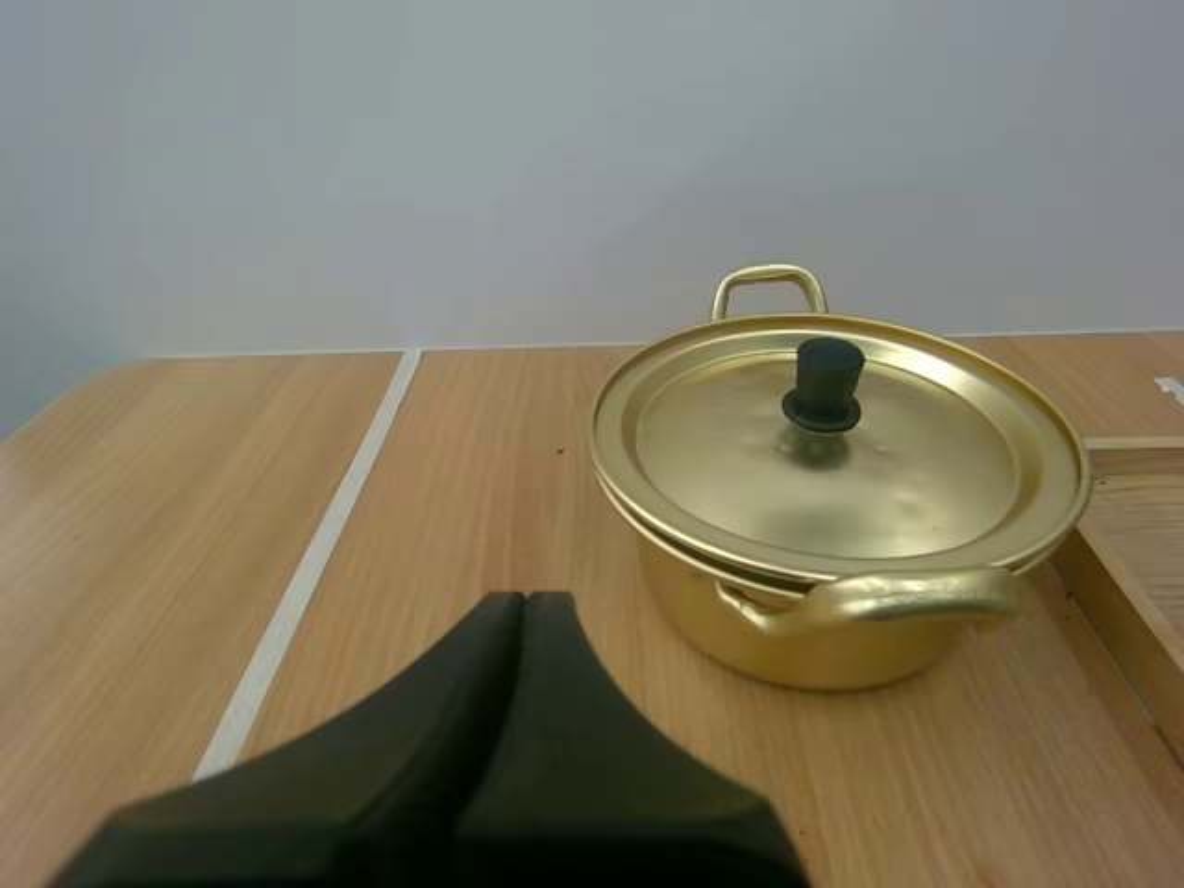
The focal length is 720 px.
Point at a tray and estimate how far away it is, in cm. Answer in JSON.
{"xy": [1120, 563], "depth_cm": 26.3}
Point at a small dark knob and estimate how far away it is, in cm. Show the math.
Position in the image: (820, 406)
Endpoints: (820, 432), (827, 338)
Span in the image = √((827 - 820)² + (432 - 338)²) = 94 px
Actual span ≈ 3.3 cm
Depth = focal length · actual span / span in the image = 720 · 3.3 / 94 = 25.3 cm
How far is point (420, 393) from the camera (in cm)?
43.4
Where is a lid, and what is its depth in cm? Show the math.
Position in the image: (787, 452)
Endpoints: (636, 356), (1042, 552)
Span in the image = √((1042 - 636)² + (552 - 356)²) = 451 px
Actual span ≈ 16.7 cm
Depth = focal length · actual span / span in the image = 720 · 16.7 / 451 = 26.7 cm
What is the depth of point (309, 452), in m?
0.39
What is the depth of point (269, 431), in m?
0.41
